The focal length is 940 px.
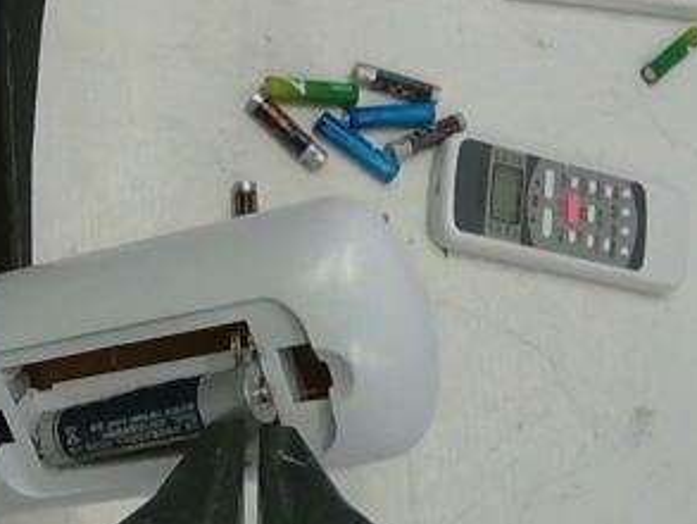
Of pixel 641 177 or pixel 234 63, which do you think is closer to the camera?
pixel 234 63

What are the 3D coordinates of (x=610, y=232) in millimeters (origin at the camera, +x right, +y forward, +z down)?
(123, 456, -13)

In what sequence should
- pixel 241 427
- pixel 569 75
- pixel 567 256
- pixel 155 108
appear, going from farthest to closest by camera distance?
pixel 569 75, pixel 567 256, pixel 155 108, pixel 241 427

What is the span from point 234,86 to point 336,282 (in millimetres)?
298

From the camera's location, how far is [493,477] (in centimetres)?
42.0

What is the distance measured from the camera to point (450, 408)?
16.58 inches

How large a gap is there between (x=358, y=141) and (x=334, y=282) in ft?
0.966

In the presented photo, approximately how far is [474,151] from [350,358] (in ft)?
1.024

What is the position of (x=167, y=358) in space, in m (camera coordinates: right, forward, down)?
(-0.029, 0.148, 0.015)

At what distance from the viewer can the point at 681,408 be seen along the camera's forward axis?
0.467 metres

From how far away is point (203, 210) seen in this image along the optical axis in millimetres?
401

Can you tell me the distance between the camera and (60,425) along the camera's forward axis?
0.502ft

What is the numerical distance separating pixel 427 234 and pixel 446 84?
77 mm

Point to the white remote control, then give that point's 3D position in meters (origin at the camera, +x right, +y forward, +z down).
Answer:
(82,382), at (-0.044, 0.152, 0.020)

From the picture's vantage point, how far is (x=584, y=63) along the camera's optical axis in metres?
0.496

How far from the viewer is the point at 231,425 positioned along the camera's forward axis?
0.461ft

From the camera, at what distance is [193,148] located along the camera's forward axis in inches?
16.00

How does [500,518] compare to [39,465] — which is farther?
[500,518]
